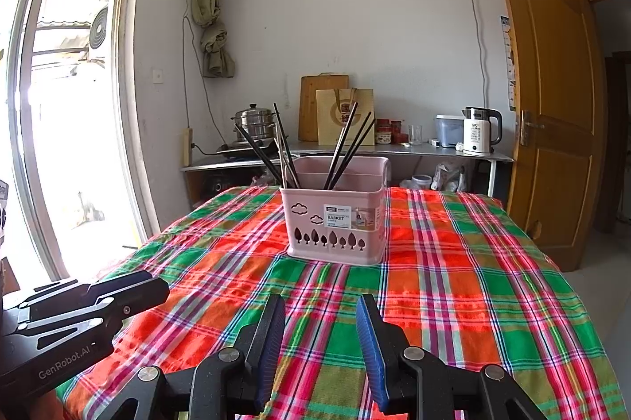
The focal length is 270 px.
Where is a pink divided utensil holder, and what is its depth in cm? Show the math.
Position in the image: (338, 225)
Endpoints: (283, 208), (386, 211)
Size in pixels = √((386 - 283)² + (211 - 208)²) = 103 px
Actual size ≈ 14.7 cm
Distance from the camera = focal length × actual size / size in pixels = 270 × 14.7 / 103 = 38.5 cm
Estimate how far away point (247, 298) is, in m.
0.33
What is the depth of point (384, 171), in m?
0.36
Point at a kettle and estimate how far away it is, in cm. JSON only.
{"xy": [479, 140], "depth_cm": 107.9}
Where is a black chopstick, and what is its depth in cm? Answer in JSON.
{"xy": [262, 156], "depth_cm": 37.5}
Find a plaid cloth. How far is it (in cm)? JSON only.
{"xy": [471, 291], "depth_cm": 30.2}
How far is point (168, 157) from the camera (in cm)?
135.8
